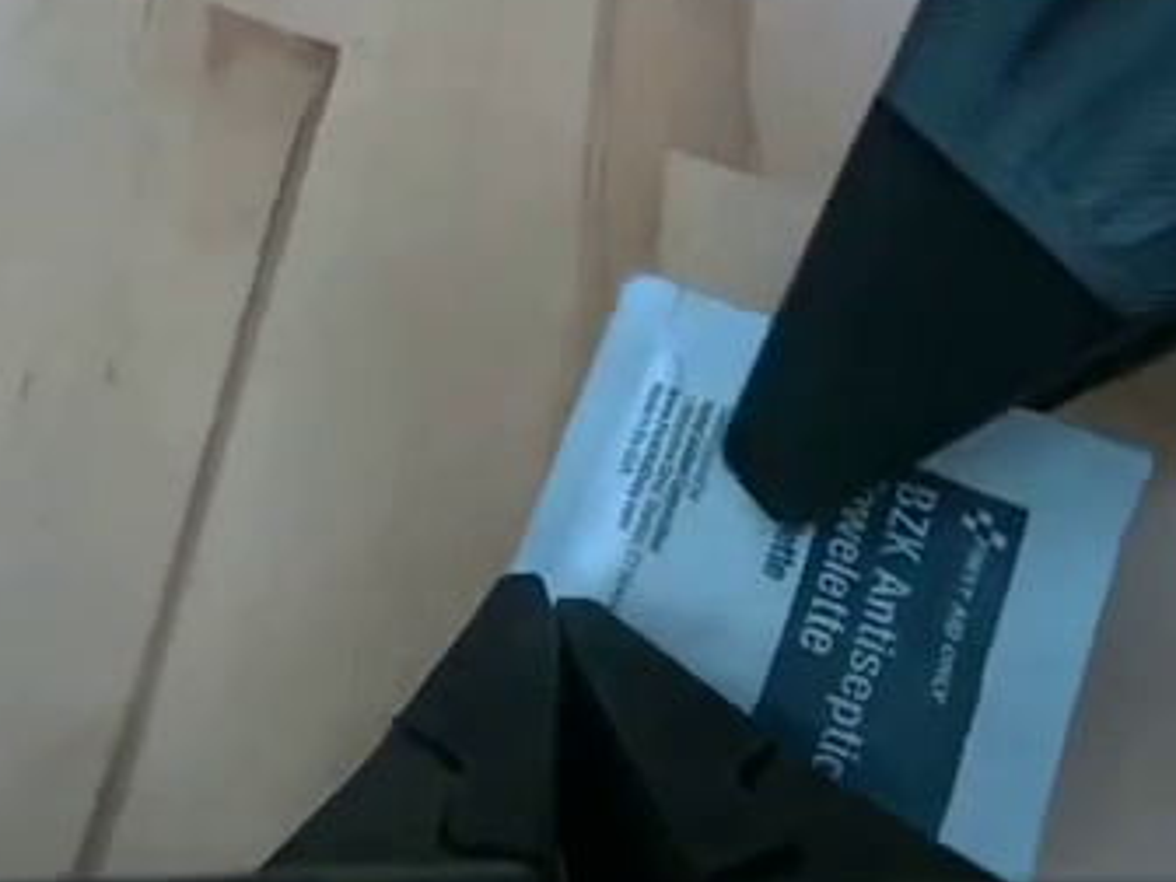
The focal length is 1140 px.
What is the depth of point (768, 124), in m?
0.129
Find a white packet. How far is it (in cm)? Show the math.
Location: (887, 628)
Endpoints: (552, 473), (1084, 669)
Span in the image = sqrt((1084 - 552)^2 + (669 - 473)^2) = 567 px
Physical span ≈ 5.0 cm
Depth = focal length * physical span / span in the image = 1140 * 5.0 / 567 = 10.1 cm
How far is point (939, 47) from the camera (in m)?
0.085
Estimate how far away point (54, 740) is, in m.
0.080
